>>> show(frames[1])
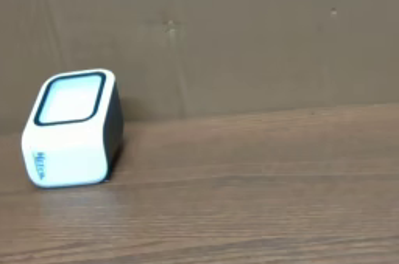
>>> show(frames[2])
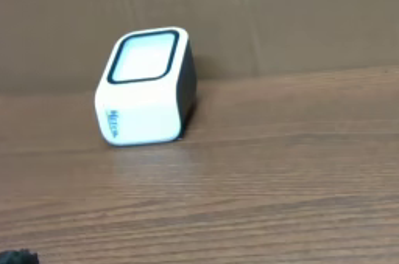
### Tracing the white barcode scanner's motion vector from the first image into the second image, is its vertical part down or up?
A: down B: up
B

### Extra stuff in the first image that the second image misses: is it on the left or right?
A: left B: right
B

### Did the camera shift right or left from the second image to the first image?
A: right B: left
A

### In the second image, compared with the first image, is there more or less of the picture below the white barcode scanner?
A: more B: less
A

